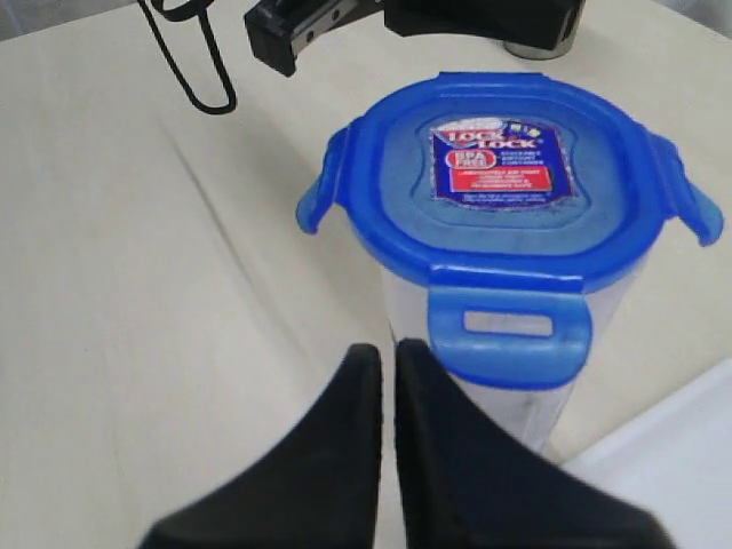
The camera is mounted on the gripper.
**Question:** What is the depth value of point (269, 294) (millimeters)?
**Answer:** Roughly 360 mm from the viewpoint.

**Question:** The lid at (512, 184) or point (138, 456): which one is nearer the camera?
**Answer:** That's the lid at (512, 184).

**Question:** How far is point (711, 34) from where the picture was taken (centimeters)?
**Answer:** I'd estimate 54.6 cm.

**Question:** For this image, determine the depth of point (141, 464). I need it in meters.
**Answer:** 0.291 m, roughly.

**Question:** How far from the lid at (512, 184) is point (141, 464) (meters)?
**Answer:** About 0.242 m, straight-line.

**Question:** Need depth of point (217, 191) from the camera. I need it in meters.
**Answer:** Roughly 0.427 m.

